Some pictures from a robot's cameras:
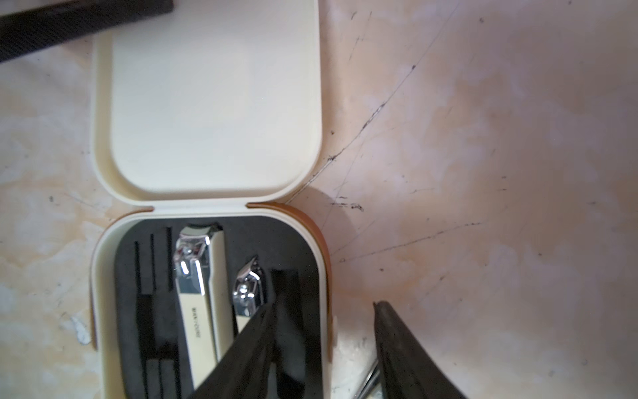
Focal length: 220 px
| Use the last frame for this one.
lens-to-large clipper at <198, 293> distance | 93 millimetres |
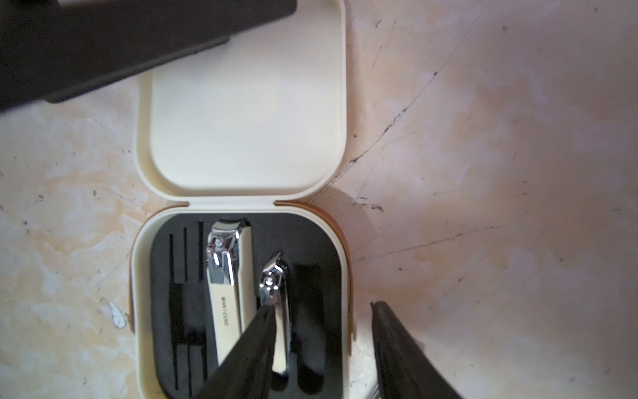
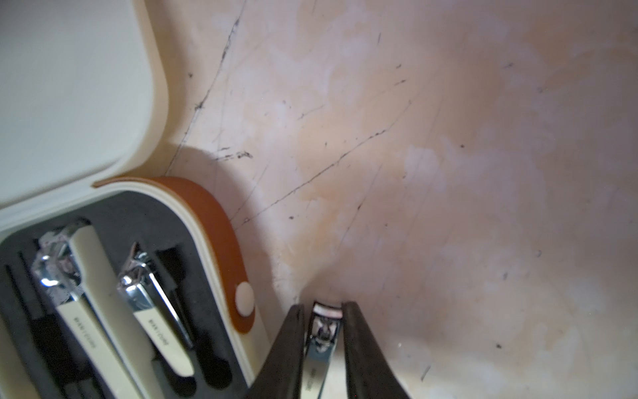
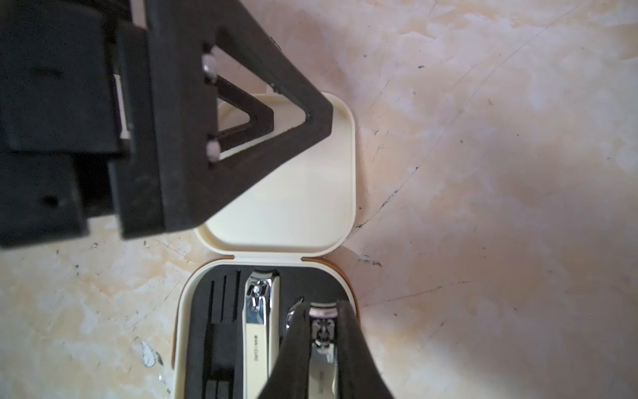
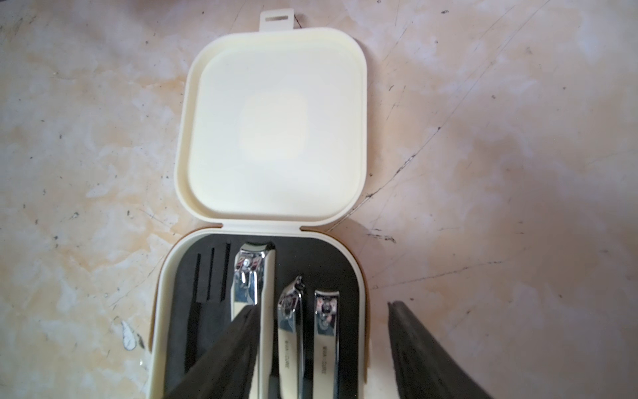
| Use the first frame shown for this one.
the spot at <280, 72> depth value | 107 millimetres |
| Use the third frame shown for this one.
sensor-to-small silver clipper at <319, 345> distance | 91 millimetres |
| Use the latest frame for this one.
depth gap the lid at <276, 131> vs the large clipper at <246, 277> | 29 millimetres |
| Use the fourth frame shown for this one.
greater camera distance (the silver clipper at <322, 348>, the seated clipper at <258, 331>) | the seated clipper |
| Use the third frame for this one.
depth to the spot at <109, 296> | 85 millimetres |
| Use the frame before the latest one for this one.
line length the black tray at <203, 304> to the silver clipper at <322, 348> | 89 millimetres |
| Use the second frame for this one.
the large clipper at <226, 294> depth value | 101 millimetres |
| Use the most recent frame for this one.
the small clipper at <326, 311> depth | 108 millimetres |
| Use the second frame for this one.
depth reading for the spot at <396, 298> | 114 millimetres |
